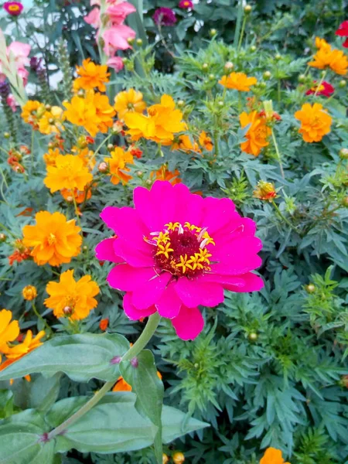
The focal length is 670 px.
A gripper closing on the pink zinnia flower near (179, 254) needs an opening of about 7.2 cm.
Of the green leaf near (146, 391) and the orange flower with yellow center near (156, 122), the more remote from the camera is the orange flower with yellow center.
